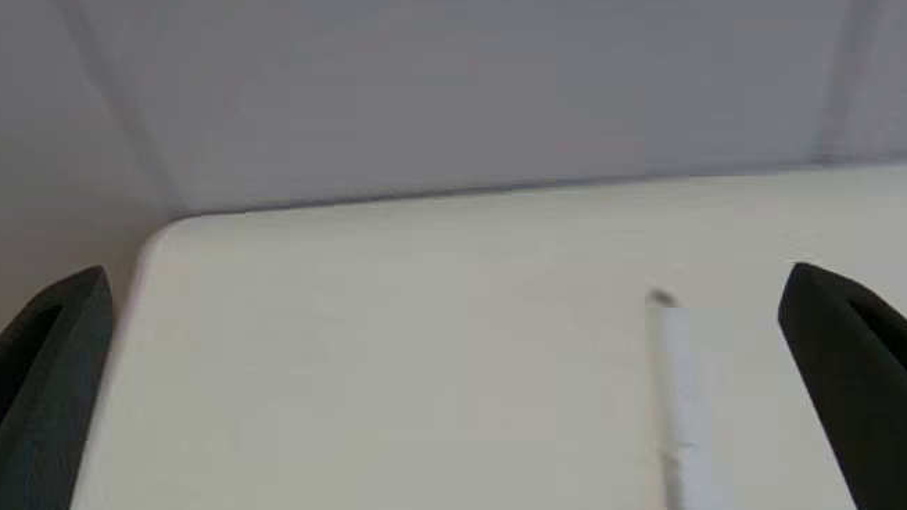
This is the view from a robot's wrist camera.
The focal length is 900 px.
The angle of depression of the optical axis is 48 deg.
